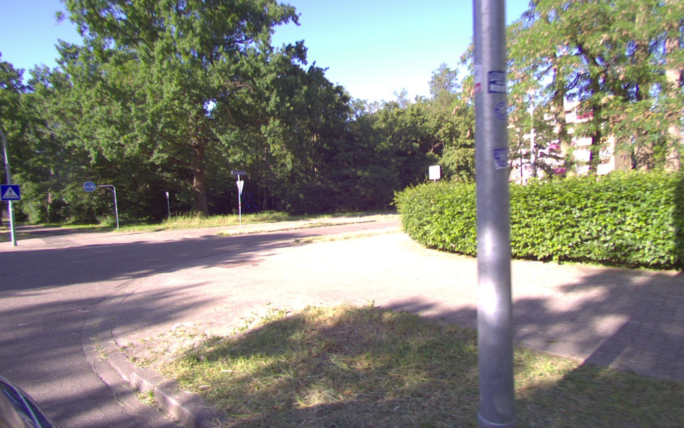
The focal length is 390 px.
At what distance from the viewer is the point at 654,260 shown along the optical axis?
5.97 m

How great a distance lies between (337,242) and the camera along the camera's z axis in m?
14.2

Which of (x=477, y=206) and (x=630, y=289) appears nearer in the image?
(x=630, y=289)

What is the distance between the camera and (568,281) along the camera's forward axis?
18.2 ft

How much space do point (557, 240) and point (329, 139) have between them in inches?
1624

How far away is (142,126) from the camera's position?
2144cm

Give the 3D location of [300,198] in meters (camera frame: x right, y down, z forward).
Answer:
(-3.88, -1.42, 36.93)

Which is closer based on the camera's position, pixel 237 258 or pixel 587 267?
pixel 587 267

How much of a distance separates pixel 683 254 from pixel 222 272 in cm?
822

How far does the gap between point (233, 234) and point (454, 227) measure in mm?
14754

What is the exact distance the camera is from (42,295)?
23.7 ft

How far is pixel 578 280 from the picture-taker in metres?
5.67

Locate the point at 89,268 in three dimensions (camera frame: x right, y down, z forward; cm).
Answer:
(-661, 140, 1032)

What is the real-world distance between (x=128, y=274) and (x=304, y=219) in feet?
68.4

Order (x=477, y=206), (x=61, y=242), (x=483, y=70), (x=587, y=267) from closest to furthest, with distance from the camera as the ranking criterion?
1. (x=483, y=70)
2. (x=587, y=267)
3. (x=477, y=206)
4. (x=61, y=242)

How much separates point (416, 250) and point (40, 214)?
54.1 metres

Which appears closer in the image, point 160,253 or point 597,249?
point 597,249

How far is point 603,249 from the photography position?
21.0 ft

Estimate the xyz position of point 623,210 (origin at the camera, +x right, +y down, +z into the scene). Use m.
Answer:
(4.31, -0.06, 6.05)

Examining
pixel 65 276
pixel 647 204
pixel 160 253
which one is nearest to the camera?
pixel 647 204

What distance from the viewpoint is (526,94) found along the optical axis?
1880mm

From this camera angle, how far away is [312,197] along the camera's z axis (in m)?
37.0

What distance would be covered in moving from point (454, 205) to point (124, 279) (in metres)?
7.38
